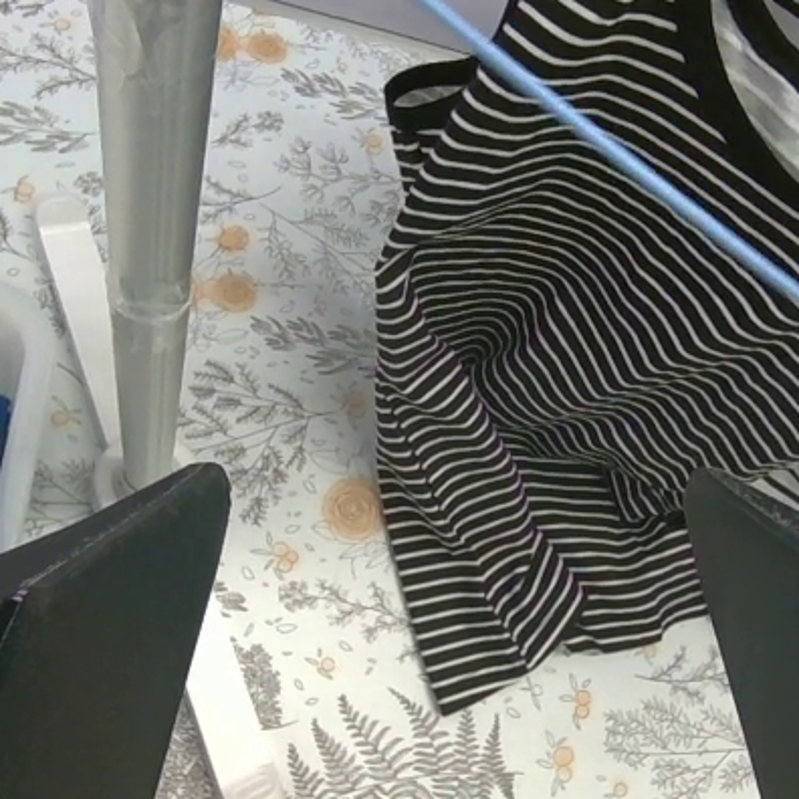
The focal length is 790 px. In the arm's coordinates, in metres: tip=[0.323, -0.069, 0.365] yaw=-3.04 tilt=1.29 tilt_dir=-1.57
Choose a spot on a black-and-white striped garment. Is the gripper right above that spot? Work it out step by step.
Black-and-white striped garment: at (580, 354)
Going straight down, the gripper lands at: (255, 640)
Offset right in the image ≈ 0.134 m
Offset up in the image ≈ 0.135 m
Image right, in the arm's axes = (cos(yaw), sin(yaw)) = (cos(-3.04), sin(-3.04)) = (-0.995, -0.101)
Image up, in the arm's axes = (-sin(yaw), cos(yaw)) = (0.101, -0.995)
Move = offset right * image right + offset up * image up = 0.134 * (-0.995, -0.101) + 0.135 * (0.101, -0.995) = (-0.120, -0.148) m
Goal = tip + move = (0.323, -0.069) + (-0.120, -0.148) = (0.203, -0.217) m
Distance to move = sqrt((-0.120)^2 + (-0.148)^2) = 0.191 m
Lined up (within 0.02 m)? 0.191 >= 0.02, so no
